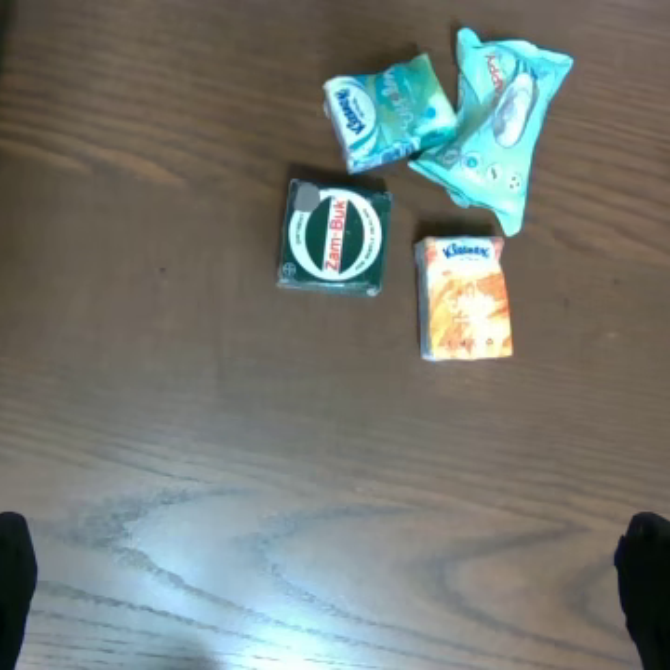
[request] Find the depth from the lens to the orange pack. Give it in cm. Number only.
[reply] 35.7
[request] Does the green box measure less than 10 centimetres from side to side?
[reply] Yes.
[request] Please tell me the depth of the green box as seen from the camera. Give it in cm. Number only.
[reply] 36.2
